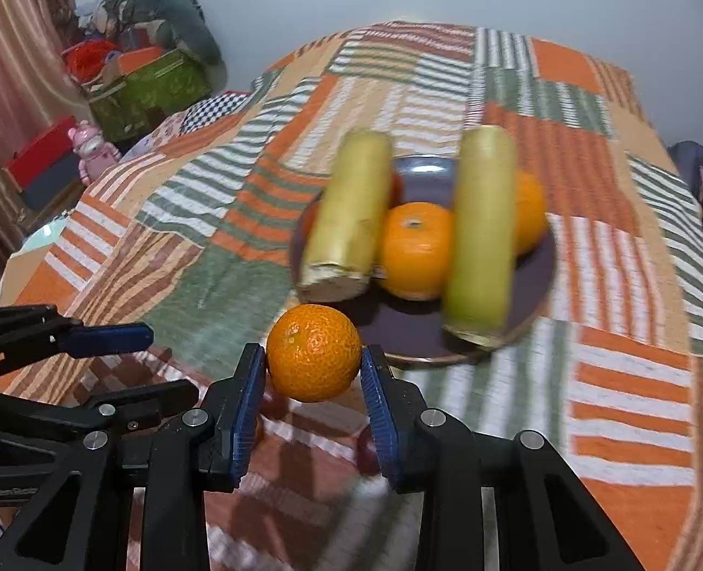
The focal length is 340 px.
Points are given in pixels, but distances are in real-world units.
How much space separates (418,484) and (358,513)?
8.8cm

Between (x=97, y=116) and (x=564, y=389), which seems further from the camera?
(x=97, y=116)

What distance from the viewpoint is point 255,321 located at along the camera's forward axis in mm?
212

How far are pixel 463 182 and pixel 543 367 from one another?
0.112 metres

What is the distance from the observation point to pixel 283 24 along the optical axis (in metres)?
1.049

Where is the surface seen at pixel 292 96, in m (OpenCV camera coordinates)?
(-0.070, -0.242, 0.378)

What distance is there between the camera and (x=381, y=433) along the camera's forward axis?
0.278 ft

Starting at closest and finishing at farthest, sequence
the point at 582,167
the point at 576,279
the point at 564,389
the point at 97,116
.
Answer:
the point at 564,389, the point at 576,279, the point at 582,167, the point at 97,116

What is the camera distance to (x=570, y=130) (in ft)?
1.030

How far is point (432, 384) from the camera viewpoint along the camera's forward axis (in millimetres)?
171

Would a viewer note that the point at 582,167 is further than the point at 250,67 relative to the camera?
No

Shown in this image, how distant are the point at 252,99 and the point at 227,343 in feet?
1.548

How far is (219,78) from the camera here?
1.318 m

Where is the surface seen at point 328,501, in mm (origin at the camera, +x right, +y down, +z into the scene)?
(-8, 103, 136)

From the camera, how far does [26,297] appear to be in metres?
0.243

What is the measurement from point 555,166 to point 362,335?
26.9 centimetres

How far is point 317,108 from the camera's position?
36.8cm

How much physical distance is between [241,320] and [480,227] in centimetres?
15.7

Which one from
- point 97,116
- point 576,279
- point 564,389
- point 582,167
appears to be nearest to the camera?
point 564,389

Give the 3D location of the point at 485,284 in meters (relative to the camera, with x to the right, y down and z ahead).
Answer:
(0.065, 0.000, 0.154)

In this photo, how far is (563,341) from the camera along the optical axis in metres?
0.172

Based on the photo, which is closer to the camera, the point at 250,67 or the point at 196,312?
the point at 196,312

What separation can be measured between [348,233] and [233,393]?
0.104 metres
